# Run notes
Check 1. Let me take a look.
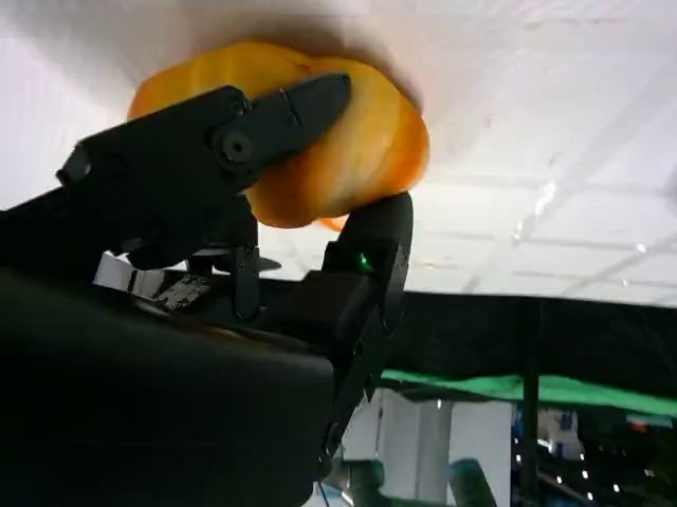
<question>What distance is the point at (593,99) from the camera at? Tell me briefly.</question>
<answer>About 13.9cm.</answer>
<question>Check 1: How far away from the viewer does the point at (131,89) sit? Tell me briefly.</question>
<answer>Roughly 16.3cm.</answer>
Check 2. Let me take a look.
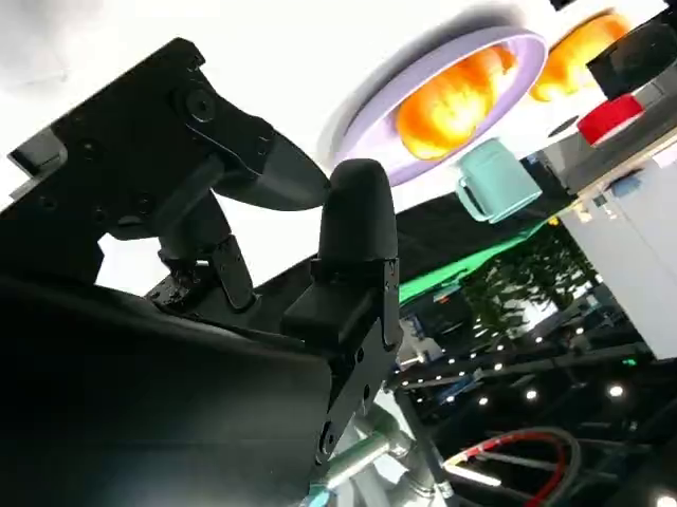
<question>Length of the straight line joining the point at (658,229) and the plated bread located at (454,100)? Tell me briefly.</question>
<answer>It's about 231.2cm.</answer>
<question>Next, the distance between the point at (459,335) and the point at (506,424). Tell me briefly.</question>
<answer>It comes to 193.0cm.</answer>
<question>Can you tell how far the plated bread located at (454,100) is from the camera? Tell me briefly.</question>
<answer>Around 29.0cm.</answer>
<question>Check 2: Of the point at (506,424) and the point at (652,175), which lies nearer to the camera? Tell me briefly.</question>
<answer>That would be the point at (652,175).</answer>
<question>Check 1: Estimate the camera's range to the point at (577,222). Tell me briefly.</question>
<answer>23.3cm or so.</answer>
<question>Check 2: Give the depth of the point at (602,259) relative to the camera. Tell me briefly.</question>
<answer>I'd say 241.7cm.</answer>
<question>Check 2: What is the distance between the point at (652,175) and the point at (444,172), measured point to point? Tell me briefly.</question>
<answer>About 193.3cm apart.</answer>
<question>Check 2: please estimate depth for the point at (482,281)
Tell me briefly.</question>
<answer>It's 417.2cm away.</answer>
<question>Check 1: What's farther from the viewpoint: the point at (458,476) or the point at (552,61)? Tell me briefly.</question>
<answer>It would be the point at (458,476).</answer>
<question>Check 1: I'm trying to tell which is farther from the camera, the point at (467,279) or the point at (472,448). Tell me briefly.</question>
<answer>The point at (472,448) lies farther out.</answer>
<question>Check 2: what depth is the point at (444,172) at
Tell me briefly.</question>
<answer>It's 58.5cm away.</answer>
